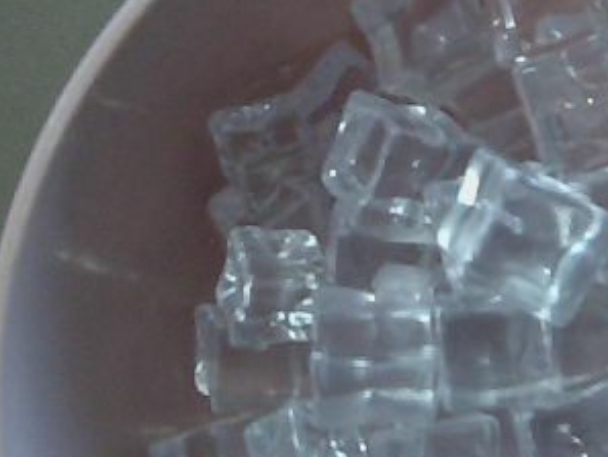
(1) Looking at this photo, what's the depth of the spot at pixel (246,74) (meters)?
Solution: 0.196m
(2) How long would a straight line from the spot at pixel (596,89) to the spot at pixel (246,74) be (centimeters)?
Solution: 7.2cm
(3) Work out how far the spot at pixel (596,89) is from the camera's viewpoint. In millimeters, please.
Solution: 187mm
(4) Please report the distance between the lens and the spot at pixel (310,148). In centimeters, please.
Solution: 19.7cm
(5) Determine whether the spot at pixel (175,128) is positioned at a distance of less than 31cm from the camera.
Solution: Yes
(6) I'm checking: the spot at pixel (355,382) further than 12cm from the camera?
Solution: Yes
